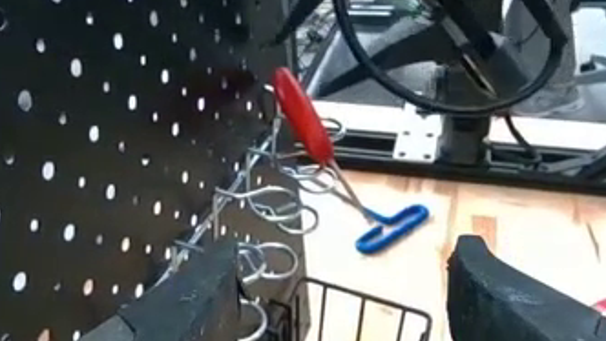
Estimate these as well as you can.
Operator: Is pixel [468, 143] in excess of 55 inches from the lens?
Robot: No
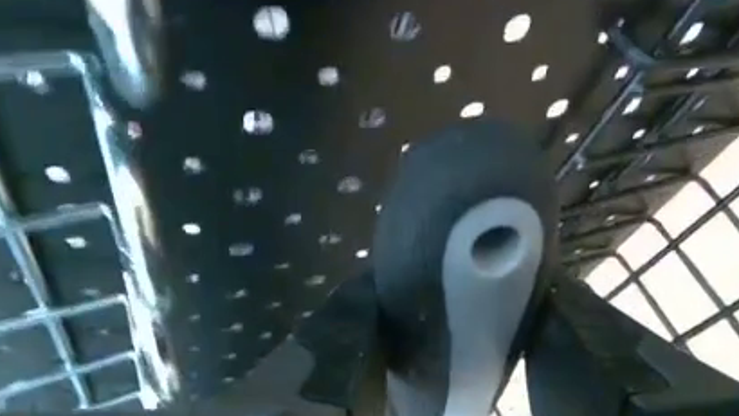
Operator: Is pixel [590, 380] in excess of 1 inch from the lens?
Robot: Yes
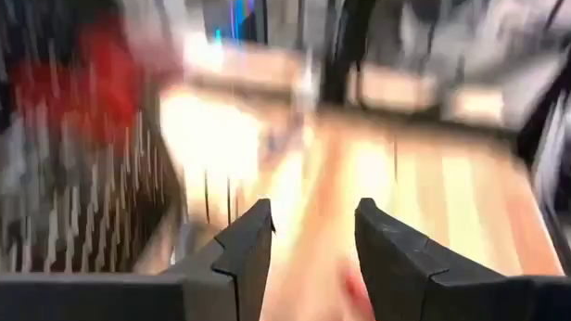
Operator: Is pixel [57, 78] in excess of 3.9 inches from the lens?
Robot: Yes
